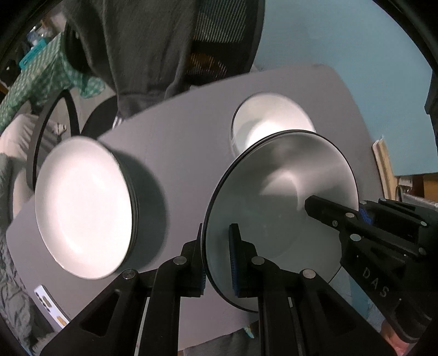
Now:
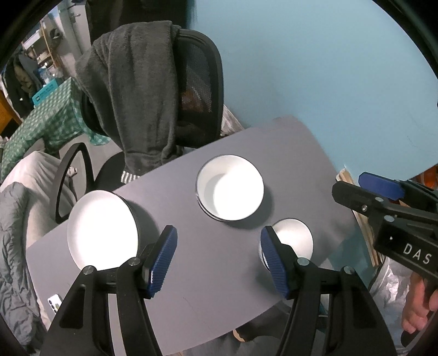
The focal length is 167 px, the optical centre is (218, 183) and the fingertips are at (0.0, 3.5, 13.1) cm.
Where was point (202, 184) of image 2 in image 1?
[236, 130]
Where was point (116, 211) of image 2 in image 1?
[98, 166]
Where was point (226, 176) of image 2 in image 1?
[263, 124]
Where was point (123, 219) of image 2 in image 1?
[107, 176]
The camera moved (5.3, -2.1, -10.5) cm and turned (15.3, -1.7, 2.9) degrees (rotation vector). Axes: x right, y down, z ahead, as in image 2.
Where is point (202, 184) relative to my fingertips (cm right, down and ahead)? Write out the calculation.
In image 1: (236, 130)
Lens distortion: small
With the camera's turn undone = (236, 130) rotated by (-15.3, 1.7, -2.9) degrees = (239, 175)
Shift in x = 239 - 202 = 37 px
Pixels from centre = 239 - 218 = 21 px
Depth = (focal length * move right - pixels from centre * move ahead) / shift = (167 * 5.3 - 21 * (-10.5)) / 37 = (885.1 - (-220.5)) / 37 = 1105.6 / 37 = 29.9 cm
Right of the camera = (x - centre x) * depth / focal length = (202 - 218) * 29.9 / 167 = -2.9 cm
Down from the camera = (y - centre y) * depth / focal length = (184 - 183) * 29.9 / 167 = 0.2 cm
From the fingertips = (right, down, depth) - fingertips = (-2.9, 0.2, 29.9) - (0.0, 3.5, 13.1) = (-2.9, -3.3, 16.8) cm
Between the fingers? no
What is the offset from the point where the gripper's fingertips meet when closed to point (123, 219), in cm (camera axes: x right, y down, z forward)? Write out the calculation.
In image 1: (107, 176)
Lens distortion: too large to triangulate
Depth ~ 27.8 cm
Right of the camera ~ -18.3 cm
Down from the camera ~ 6.8 cm
From the fingertips = (right, down, depth) - fingertips = (-18.3, 6.8, 27.8) - (0.0, 3.5, 13.1) = (-18.3, 3.3, 14.7) cm
Between the fingers? no
